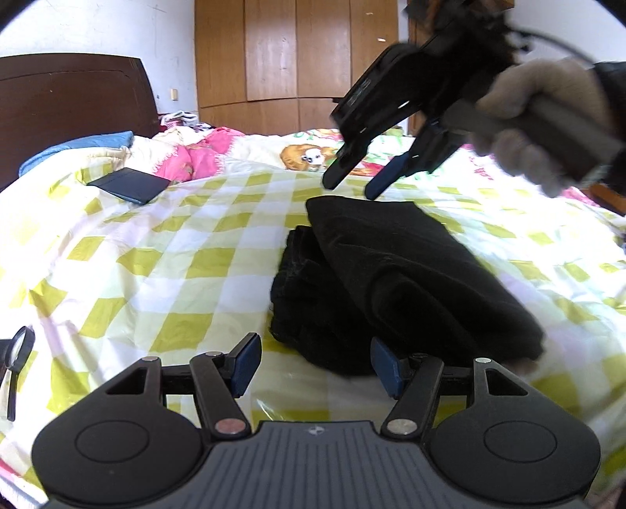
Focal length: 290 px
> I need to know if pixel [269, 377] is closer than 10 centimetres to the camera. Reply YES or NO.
NO
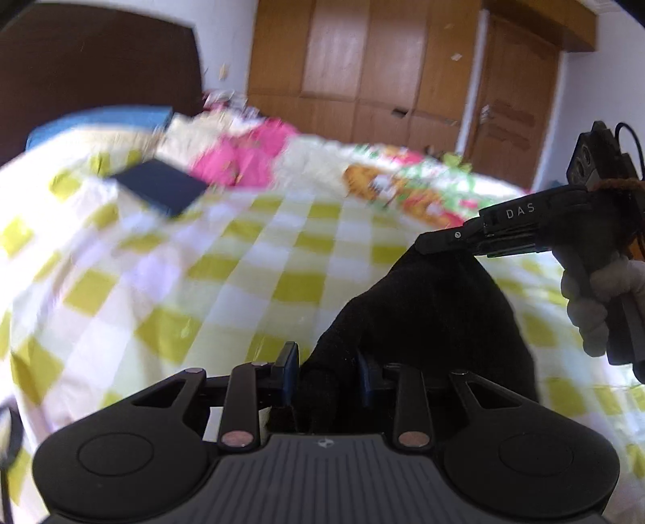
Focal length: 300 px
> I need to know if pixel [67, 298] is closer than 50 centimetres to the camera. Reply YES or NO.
YES
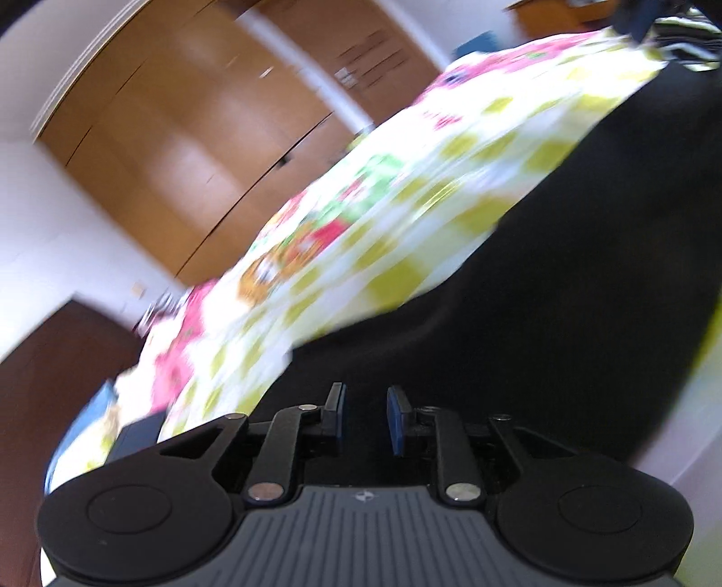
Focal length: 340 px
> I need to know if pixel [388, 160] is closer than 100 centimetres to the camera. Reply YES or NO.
YES
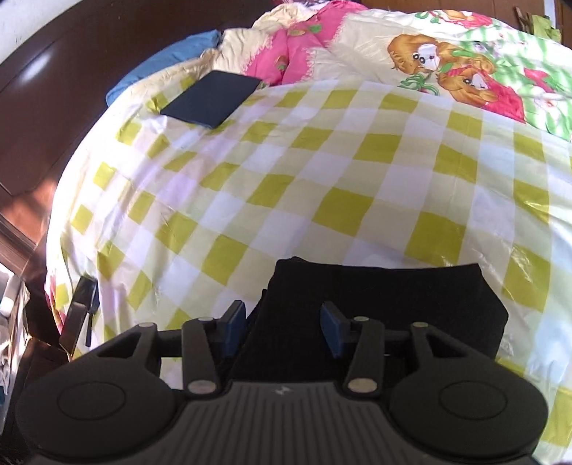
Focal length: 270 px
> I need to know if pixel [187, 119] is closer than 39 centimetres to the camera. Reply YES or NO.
NO
